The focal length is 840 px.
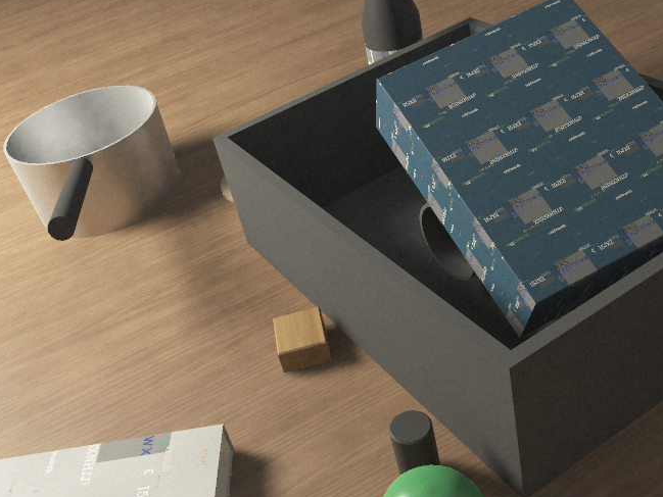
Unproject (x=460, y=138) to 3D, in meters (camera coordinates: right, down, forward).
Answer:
(0.091, -0.078, 0.592)

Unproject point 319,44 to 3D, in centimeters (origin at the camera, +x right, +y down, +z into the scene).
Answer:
(-1.7, -29.0, 119.4)

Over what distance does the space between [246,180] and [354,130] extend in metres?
0.15

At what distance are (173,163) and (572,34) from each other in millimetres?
479

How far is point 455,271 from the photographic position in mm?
681

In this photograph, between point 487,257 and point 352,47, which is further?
point 352,47

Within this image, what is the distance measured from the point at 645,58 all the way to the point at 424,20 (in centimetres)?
33.5

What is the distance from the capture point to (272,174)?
68.6cm

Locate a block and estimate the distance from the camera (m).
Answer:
(301, 340), 0.664 m

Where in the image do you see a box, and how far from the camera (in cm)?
(548, 159), 58.1 cm

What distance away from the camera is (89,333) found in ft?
2.52

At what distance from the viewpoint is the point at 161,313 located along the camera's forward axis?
2.516ft

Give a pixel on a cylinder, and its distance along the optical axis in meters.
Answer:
(413, 441), 0.525 meters

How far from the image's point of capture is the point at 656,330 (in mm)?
526

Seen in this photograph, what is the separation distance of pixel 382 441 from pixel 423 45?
41.5cm

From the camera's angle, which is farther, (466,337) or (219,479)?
(219,479)

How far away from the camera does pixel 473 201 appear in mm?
569

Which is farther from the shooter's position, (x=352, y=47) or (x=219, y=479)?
(x=352, y=47)

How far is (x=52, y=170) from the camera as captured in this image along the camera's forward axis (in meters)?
0.85

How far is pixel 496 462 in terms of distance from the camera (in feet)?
1.77
